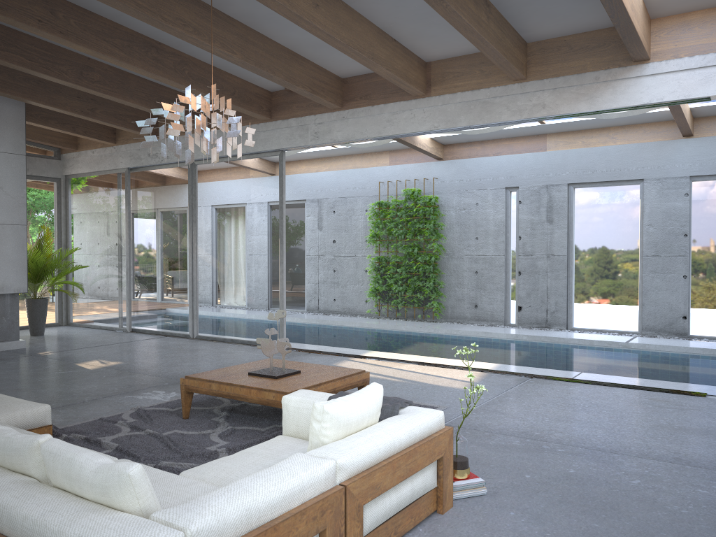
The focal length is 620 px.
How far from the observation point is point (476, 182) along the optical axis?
11.4m

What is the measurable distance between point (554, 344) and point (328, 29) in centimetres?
602

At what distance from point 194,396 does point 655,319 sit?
7409 millimetres

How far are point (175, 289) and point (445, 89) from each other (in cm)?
535

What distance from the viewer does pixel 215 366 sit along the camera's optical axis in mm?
7259

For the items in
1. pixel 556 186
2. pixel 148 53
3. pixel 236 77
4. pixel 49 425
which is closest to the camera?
pixel 49 425

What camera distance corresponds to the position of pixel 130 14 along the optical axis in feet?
17.5

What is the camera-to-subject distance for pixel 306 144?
8.13 meters

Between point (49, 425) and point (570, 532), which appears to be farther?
point (49, 425)

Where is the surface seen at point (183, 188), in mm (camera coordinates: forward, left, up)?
(9680, 2723, 1250)

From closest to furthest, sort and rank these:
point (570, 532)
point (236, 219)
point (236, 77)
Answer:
point (570, 532), point (236, 77), point (236, 219)

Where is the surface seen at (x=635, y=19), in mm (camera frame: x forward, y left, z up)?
(5156, -2305, 2073)

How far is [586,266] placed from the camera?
1039cm

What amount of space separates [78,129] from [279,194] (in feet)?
12.1

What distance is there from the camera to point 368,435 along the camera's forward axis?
2716 mm

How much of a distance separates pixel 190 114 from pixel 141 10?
1.75m

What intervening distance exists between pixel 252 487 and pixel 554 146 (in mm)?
9773

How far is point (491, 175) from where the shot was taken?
11.2 metres

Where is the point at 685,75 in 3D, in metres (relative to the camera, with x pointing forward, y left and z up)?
(5.68, -3.00, 1.77)

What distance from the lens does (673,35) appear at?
571 centimetres

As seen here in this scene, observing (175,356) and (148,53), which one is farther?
(175,356)

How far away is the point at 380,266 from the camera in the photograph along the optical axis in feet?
40.5

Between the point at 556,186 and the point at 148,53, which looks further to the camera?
the point at 556,186
